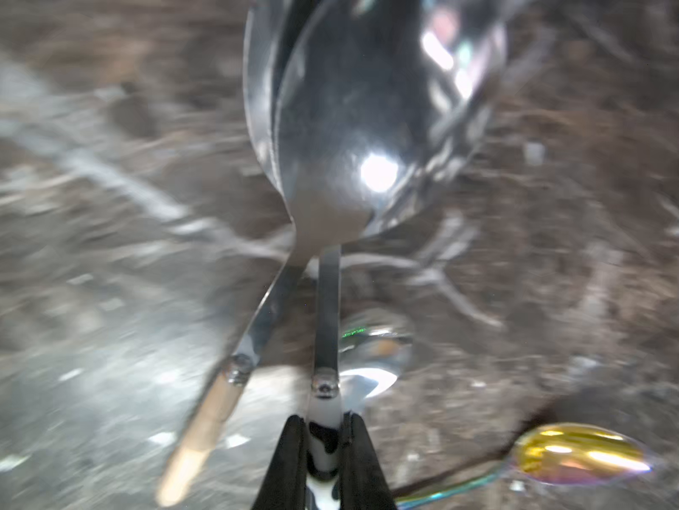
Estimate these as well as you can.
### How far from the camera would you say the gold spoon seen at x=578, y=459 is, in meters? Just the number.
0.143

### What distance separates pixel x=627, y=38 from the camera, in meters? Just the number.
0.120

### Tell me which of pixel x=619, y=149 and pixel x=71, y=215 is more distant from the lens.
pixel x=619, y=149

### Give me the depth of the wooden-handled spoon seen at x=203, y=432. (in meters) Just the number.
0.112

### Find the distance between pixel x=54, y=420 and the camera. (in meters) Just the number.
0.098

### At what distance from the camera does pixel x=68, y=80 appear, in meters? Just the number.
0.081

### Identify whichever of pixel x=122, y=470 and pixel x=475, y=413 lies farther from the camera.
pixel x=475, y=413

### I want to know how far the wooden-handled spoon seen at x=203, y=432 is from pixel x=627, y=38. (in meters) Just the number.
0.222

